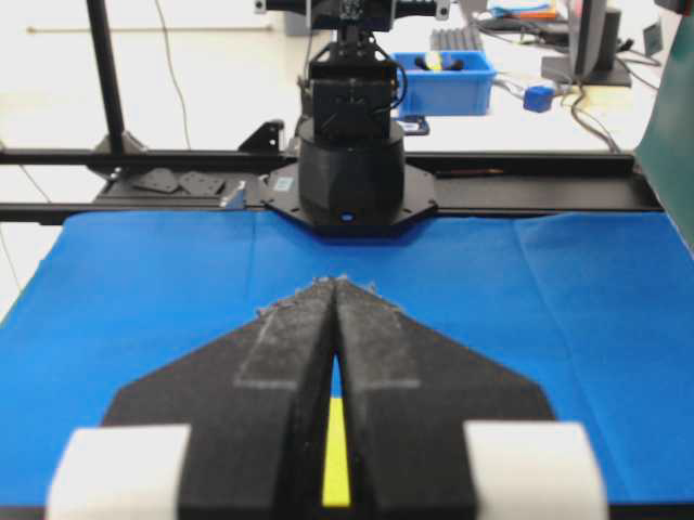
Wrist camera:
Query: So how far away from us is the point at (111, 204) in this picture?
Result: ~87.1 cm
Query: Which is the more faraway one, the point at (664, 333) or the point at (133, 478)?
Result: the point at (664, 333)
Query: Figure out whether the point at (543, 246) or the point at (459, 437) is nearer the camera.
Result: the point at (459, 437)
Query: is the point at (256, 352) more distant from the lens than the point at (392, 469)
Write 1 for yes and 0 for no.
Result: 1
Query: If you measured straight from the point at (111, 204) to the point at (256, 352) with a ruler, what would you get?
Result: ~82.3 cm
